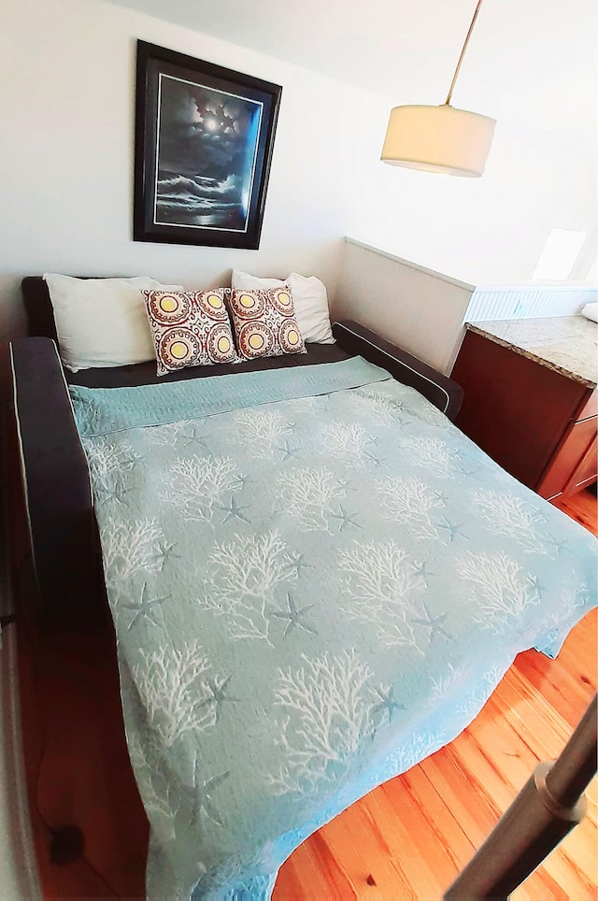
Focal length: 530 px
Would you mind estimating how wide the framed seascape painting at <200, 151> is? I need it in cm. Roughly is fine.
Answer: Somewhere near 70 cm.
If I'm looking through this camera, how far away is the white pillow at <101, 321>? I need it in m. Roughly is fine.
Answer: About 2.55 m.
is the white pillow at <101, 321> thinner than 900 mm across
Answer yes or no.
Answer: yes
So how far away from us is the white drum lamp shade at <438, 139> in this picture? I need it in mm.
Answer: 1802 mm, roughly.
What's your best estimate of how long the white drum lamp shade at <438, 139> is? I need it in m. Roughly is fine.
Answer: I'd guess 0.36 m.
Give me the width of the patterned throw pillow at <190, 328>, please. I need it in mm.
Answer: About 505 mm.
